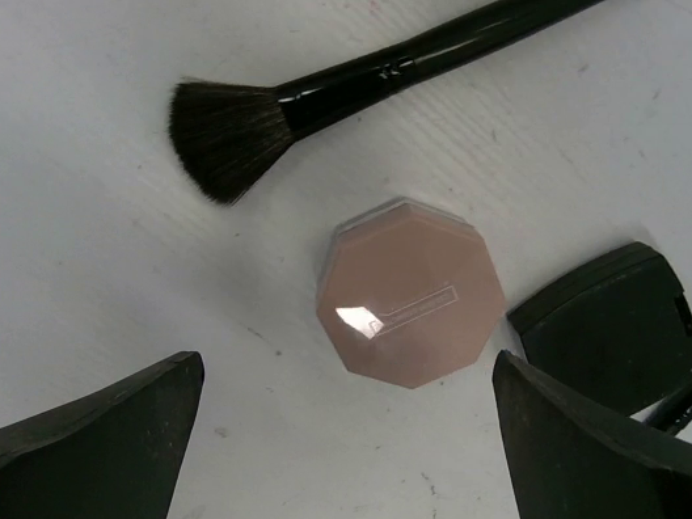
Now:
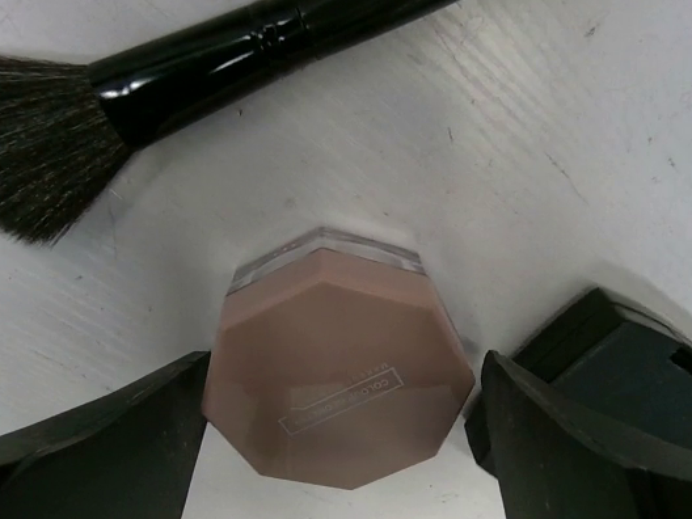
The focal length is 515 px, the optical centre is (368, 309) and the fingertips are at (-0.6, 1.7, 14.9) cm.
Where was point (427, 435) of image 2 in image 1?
[472, 342]
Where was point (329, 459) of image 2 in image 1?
[402, 359]
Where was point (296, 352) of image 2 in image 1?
[387, 271]
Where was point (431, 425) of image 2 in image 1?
[475, 334]
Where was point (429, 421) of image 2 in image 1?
[474, 331]
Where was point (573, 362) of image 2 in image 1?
[595, 285]
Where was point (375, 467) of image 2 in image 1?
[433, 367]
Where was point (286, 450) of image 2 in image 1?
[372, 349]
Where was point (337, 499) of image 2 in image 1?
[402, 428]
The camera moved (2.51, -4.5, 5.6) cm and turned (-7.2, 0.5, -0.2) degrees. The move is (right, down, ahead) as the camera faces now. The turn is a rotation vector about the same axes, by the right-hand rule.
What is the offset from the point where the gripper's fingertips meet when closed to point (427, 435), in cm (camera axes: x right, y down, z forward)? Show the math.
Same point in image 1: (472, 342)
Lens distortion: small
With the camera's turn undone = (472, 342) rotated by (7.2, -0.5, 0.2) degrees = (467, 278)
Disparity in y = 278 - 435 = -157 px
Pixels from centre = 278 - 309 = -31 px
Depth = (focal length × move down - pixels from centre × move ahead) / disparity = (515 × (-4.5) - (-31) × 5.6) / (-157) = (-2317.5 - (-173.6)) / (-157) = -2143.9 / (-157) = 13.7 cm
Right of the camera = (x - centre x) × depth / focal length = (427 - 368) × 13.7 / 515 = 1.6 cm
Down from the camera = (y - centre y) × depth / focal length = (435 - 309) × 13.7 / 515 = 3.4 cm
Offset = (right, down, depth) - fingertips = (1.6, 3.4, 13.7) - (-0.6, 1.7, 14.9) = (2.2, 1.7, -1.2) cm
Between the fingers? maybe
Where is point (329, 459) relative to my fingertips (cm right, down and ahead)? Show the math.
Same point in image 1: (402, 359)
Lens distortion: small
With the camera's turn undone = (402, 359) rotated by (7.2, -0.5, 0.2) degrees = (397, 294)
Disparity in y = 294 - 459 = -165 px
Pixels from centre = 294 - 309 = -15 px
Depth = (focal length × move down - pixels from centre × move ahead) / disparity = (515 × (-4.5) - (-15) × 5.6) / (-165) = (-2317.5 - (-84)) / (-165) = -2233.5 / (-165) = 13.5 cm
Right of the camera = (x - centre x) × depth / focal length = (329 - 368) × 13.5 / 515 = -1.0 cm
Down from the camera = (y - centre y) × depth / focal length = (459 - 309) × 13.5 / 515 = 3.9 cm
Offset = (right, down, depth) - fingertips = (-1.0, 3.9, 13.5) - (-0.6, 1.7, 14.9) = (-0.4, 2.2, -1.4) cm
Between the fingers? maybe
